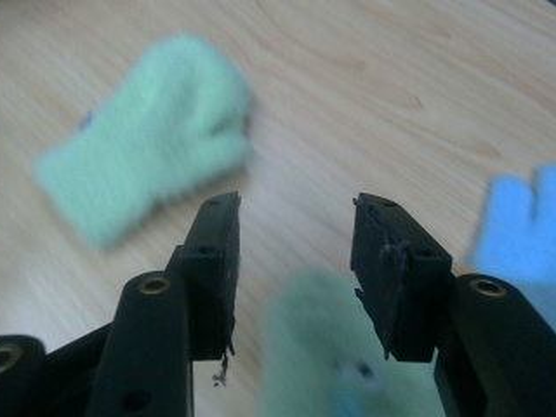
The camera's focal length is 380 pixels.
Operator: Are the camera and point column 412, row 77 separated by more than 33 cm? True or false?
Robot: false
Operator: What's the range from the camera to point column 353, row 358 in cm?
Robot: 16.1 cm
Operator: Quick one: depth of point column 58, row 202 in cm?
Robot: 16.3 cm
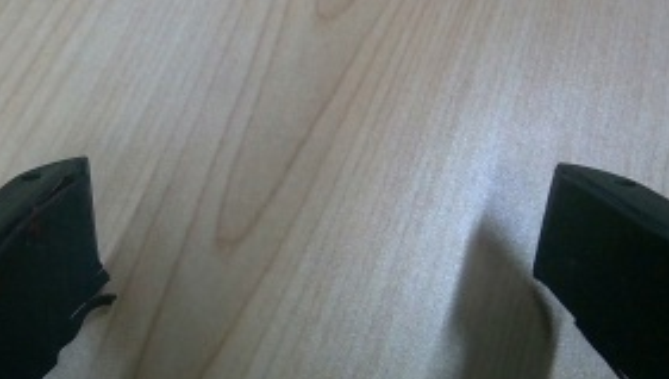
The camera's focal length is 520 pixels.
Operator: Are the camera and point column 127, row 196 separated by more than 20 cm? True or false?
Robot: false
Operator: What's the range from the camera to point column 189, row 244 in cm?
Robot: 10.1 cm
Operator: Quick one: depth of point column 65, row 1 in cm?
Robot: 11.6 cm
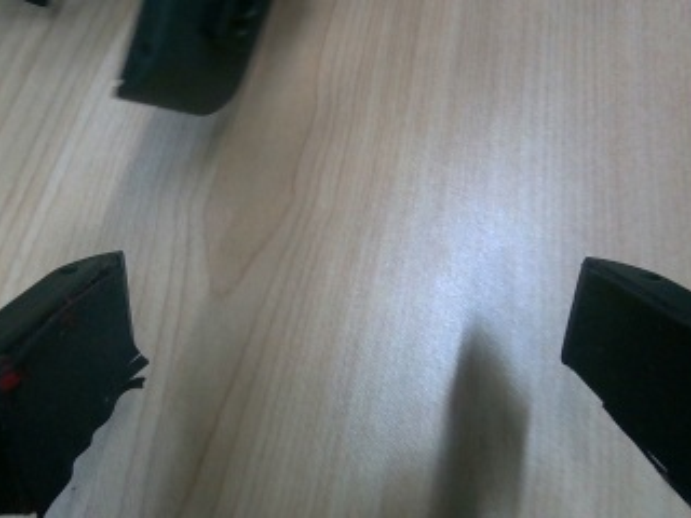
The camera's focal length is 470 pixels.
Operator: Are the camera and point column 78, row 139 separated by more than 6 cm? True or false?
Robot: true
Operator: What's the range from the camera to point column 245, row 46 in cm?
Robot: 9.2 cm
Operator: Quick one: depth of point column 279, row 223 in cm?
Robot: 12.4 cm
